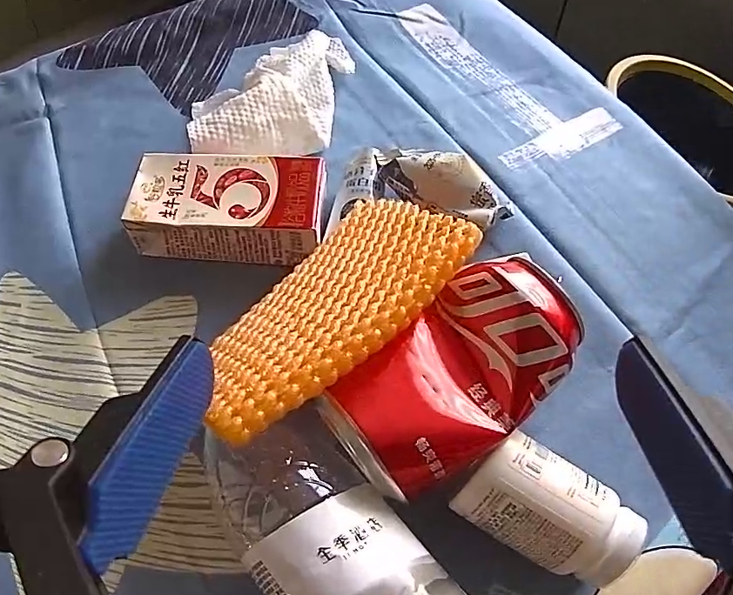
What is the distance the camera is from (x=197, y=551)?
0.228 meters

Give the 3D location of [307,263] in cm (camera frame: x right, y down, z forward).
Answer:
(-2.6, -1.5, 23.9)

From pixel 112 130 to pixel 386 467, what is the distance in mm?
312

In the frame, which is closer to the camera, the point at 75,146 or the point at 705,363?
the point at 705,363

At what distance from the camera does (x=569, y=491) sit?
8.02 inches

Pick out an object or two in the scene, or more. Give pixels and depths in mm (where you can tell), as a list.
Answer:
- small white bottle (544, 504): 202 mm
- red-and-white milk carton (227, 209): 282 mm
- crumpled foil wrapper (427, 177): 292 mm
- red can (469, 369): 218 mm
- clear water bottle (344, 552)
- white paper towel (270, 105): 320 mm

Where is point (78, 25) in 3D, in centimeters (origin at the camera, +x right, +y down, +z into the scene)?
(-101.9, -87.1, 147.2)

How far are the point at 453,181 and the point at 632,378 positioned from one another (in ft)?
0.673

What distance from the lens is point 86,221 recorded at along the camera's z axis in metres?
0.316

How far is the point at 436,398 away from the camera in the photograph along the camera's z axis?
0.209 m

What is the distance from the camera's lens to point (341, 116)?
37.1cm

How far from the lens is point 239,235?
0.940ft

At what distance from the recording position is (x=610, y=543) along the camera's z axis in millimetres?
195

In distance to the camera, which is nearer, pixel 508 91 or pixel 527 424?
pixel 527 424

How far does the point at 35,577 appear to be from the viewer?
5.5 centimetres

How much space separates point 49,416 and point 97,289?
0.083m

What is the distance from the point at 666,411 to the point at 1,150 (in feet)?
1.457

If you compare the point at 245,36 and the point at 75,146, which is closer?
the point at 75,146
